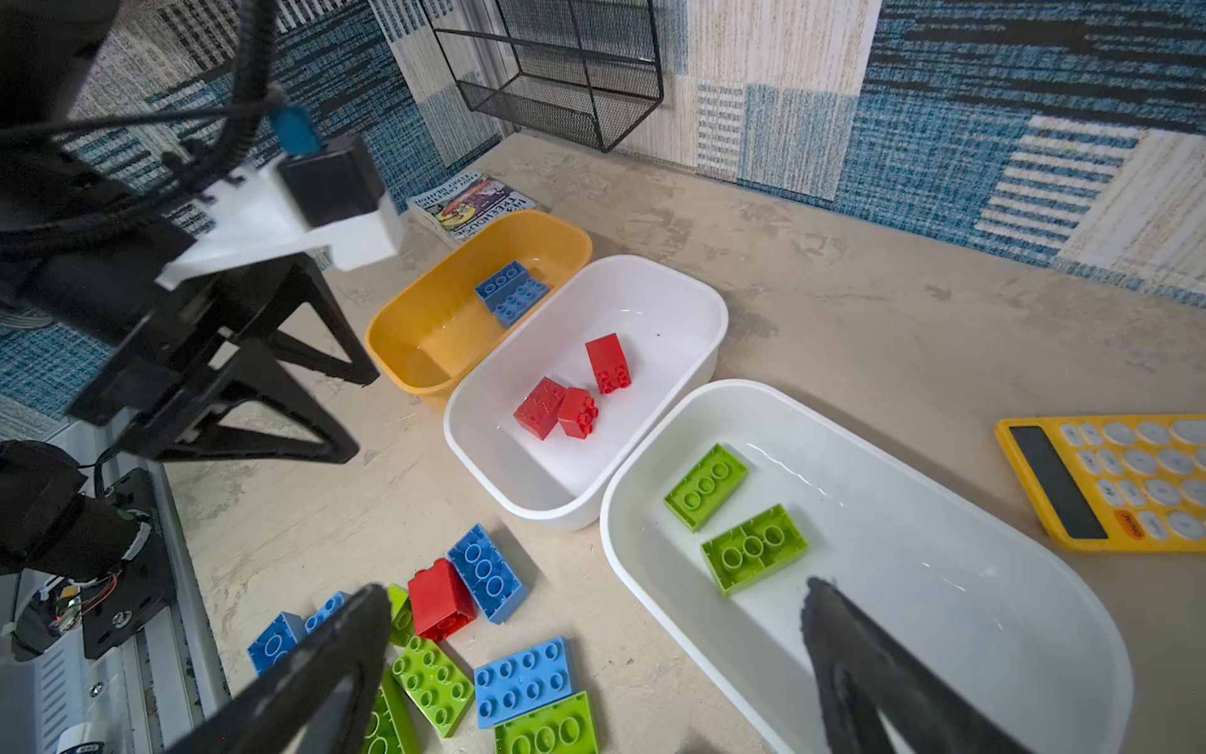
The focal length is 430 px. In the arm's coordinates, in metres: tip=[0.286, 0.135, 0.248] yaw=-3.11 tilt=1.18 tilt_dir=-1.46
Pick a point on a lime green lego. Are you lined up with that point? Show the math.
Lime green lego: pixel (554, 729)
Where the gripper would land if it went straight down: (664, 706)
Offset right in the image ≈ -0.069 m
Offset up in the image ≈ -0.010 m
Image right, in the arm's axes = (cos(yaw), sin(yaw)) = (cos(-3.11), sin(-3.11)) = (-1.000, -0.032)
Image up, in the arm's axes = (-sin(yaw), cos(yaw)) = (0.032, -1.000)
Move = offset right · image right + offset up · image up = -0.069 · (-1.000, -0.032) + (-0.010) · (0.032, -1.000) = (0.069, 0.012) m
Target = tip + move = (0.286, 0.135) + (0.069, 0.012) = (0.355, 0.147) m
Length of the move = √(0.069² + 0.012²) = 0.070 m
Lined up (within 0.02 m)? 0.070 ≥ 0.02, so no
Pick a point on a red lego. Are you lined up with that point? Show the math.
Red lego: pixel (441, 603)
Where the gripper would land if it went straight down: (664, 706)
Offset right in the image ≈ -0.151 m
Offset up in the image ≈ 0.058 m
Image right, in the arm's axes = (cos(yaw), sin(yaw)) = (cos(-3.11), sin(-3.11)) = (-1.000, -0.032)
Image up, in the arm's axes = (-sin(yaw), cos(yaw)) = (0.032, -1.000)
Move = offset right · image right + offset up · image up = -0.151 · (-1.000, -0.032) + 0.058 · (0.032, -1.000) = (0.153, -0.053) m
Target = tip + move = (0.286, 0.135) + (0.153, -0.053) = (0.439, 0.082) m
Length of the move = √(0.153² + (-0.053)²) = 0.162 m
Lined up (within 0.02 m)? 0.162 ≥ 0.02, so no
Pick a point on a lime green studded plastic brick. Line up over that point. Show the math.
Lime green studded plastic brick: pixel (760, 545)
Where the gripper would land if it went straight down: (664, 706)
Offset right in the image ≈ 0.076 m
Offset up in the image ≈ 0.079 m
Image right, in the arm's axes = (cos(yaw), sin(yaw)) = (cos(-3.11), sin(-3.11)) = (-1.000, -0.032)
Image up, in the arm's axes = (-sin(yaw), cos(yaw)) = (0.032, -1.000)
Move = offset right · image right + offset up · image up = 0.076 · (-1.000, -0.032) + 0.079 · (0.032, -1.000) = (-0.073, -0.081) m
Target = tip + move = (0.286, 0.135) + (-0.073, -0.081) = (0.213, 0.054) m
Length of the move = √((-0.073)² + (-0.081)²) = 0.109 m
Lined up to begin with (within 0.02 m)? 0.109 ≥ 0.02, so no
